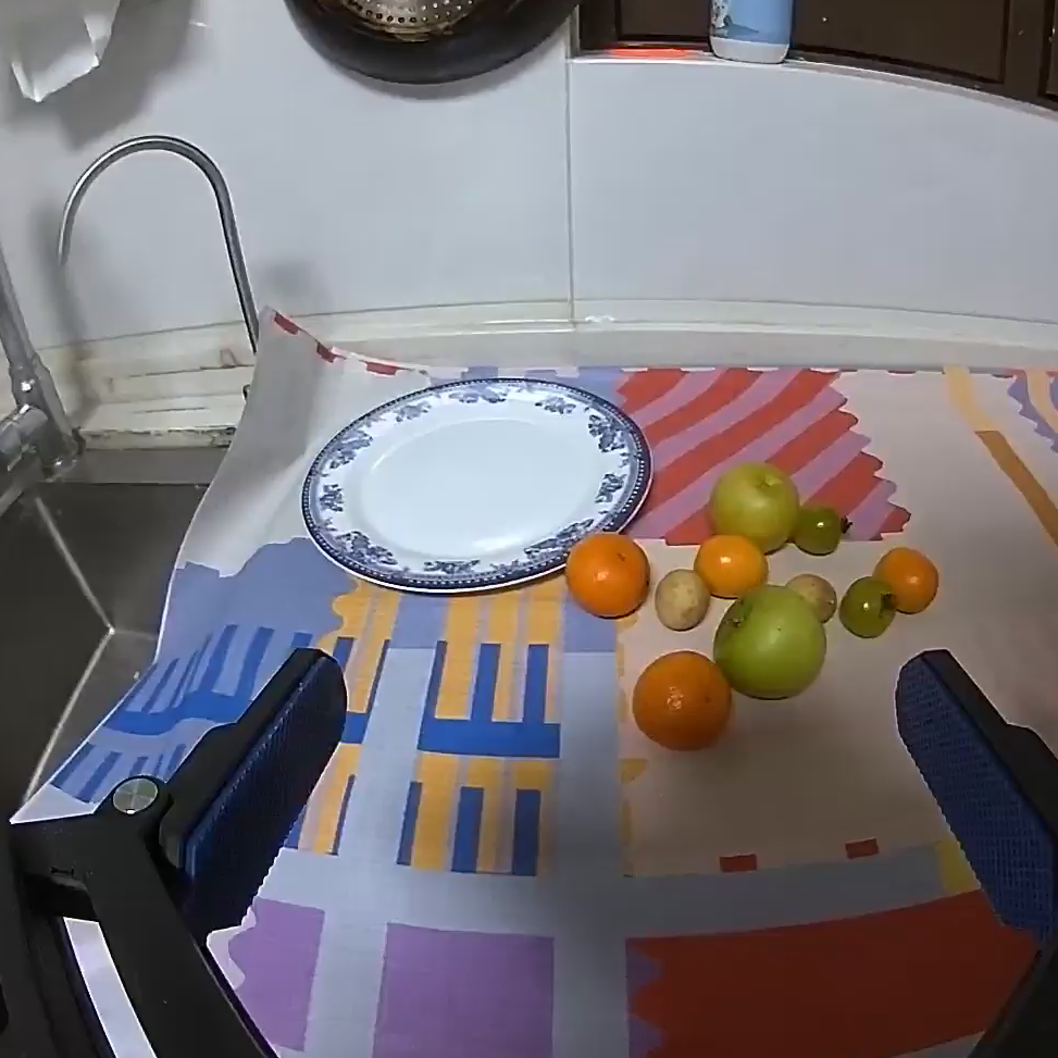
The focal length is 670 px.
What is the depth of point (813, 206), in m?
0.462
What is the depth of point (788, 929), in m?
0.196
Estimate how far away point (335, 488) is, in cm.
39.9
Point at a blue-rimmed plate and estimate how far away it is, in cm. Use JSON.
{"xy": [369, 551], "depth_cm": 34.9}
